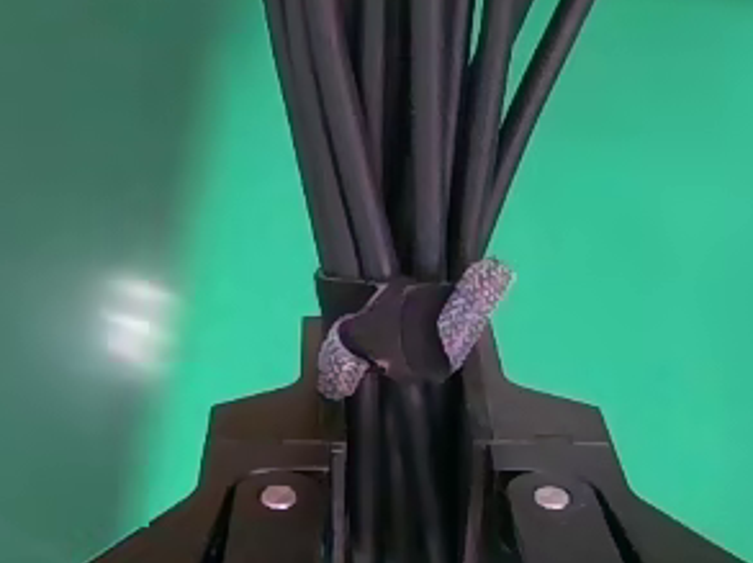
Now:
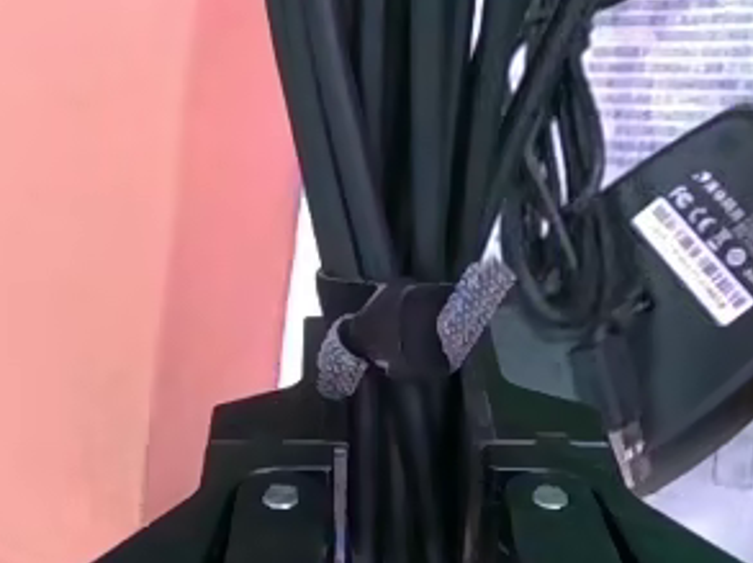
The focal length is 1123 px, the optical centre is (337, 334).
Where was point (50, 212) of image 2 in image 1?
out of view
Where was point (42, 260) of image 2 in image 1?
out of view
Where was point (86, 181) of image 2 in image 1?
out of view
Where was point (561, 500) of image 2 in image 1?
on the gripper
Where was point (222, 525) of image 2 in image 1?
on the gripper
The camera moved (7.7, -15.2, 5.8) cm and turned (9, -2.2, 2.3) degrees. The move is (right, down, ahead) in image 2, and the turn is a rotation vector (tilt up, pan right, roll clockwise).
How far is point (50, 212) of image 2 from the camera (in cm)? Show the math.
Match in image 1: out of view, so can't triangulate
Depth by eye ≈ 30.7 cm
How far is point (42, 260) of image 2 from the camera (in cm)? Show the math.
Match in image 1: out of view, so can't triangulate
Depth by eye ≈ 30.8 cm
